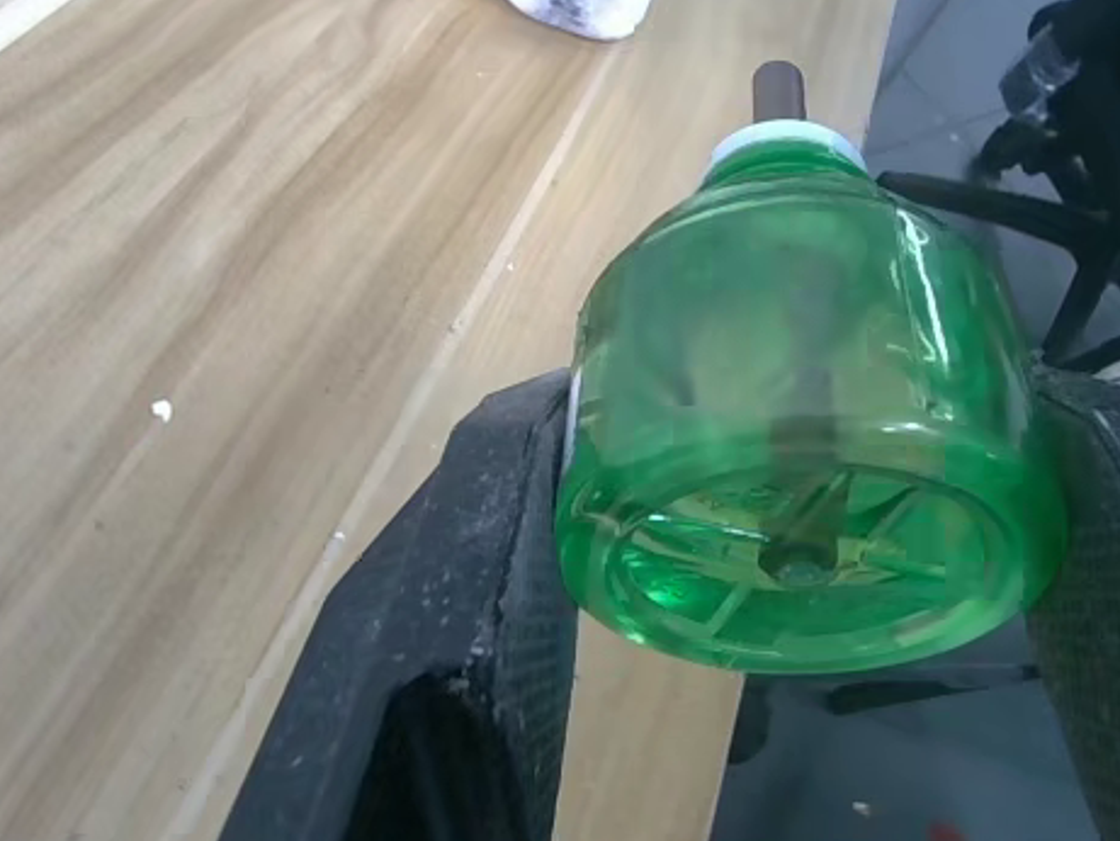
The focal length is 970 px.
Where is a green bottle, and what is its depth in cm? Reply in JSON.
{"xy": [812, 484], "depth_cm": 7.3}
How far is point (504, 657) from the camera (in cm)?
6.2
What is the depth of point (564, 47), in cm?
33.2
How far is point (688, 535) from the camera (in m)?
0.082
